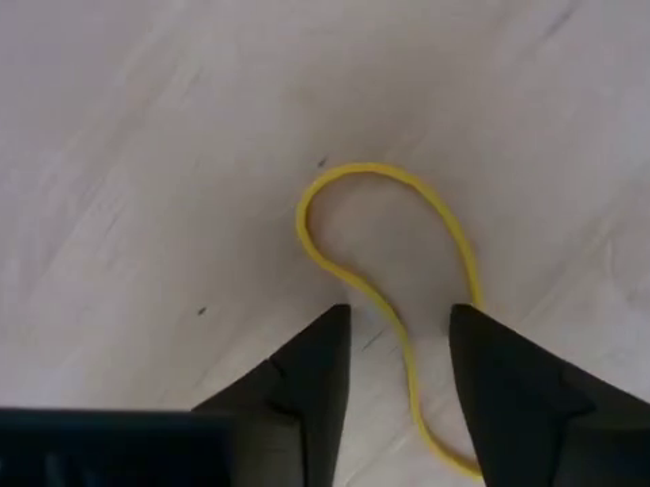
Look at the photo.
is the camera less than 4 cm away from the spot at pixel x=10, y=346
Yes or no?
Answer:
no
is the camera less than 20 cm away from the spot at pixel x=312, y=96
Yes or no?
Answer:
yes
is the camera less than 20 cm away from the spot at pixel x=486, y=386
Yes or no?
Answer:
yes
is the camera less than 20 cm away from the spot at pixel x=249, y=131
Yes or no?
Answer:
yes
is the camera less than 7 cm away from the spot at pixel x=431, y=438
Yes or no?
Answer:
no
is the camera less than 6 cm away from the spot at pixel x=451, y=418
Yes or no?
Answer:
no
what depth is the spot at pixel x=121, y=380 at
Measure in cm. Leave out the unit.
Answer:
11
